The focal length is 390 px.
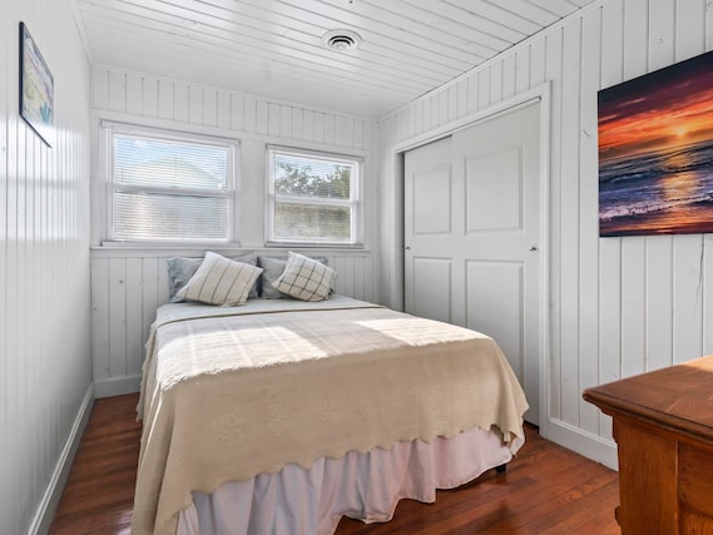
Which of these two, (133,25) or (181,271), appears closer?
(133,25)

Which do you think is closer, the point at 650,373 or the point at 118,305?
the point at 650,373

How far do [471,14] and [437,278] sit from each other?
6.18 feet

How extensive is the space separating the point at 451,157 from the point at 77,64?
8.38ft

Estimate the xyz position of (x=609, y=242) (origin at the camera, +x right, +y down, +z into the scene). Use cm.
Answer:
(132, -13, 203)

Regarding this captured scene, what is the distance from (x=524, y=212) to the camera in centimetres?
255

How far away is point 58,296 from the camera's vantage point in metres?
1.87

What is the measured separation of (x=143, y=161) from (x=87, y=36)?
87cm

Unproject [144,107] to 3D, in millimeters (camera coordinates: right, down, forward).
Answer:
(-1618, -1228, 3067)

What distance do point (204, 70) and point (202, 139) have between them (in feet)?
1.74

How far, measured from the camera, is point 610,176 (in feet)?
6.54

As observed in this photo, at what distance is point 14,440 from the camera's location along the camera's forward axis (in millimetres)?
1241

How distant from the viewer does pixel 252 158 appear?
11.3 ft

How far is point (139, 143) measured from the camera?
123 inches

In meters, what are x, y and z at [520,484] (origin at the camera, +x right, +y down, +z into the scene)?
(0.78, 1.02, 1.84)

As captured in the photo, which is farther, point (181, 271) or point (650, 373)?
point (181, 271)

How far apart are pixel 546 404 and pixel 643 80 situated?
1.81 m

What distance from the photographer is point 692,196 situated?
1.69 metres

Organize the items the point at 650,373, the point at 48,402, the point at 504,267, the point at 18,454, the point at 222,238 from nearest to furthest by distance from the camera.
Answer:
the point at 650,373, the point at 18,454, the point at 48,402, the point at 504,267, the point at 222,238

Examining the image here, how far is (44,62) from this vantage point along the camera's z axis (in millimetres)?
1587

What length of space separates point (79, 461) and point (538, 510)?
2215mm

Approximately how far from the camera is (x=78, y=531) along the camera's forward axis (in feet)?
5.06

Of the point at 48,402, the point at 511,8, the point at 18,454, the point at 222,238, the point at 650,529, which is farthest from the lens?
the point at 222,238
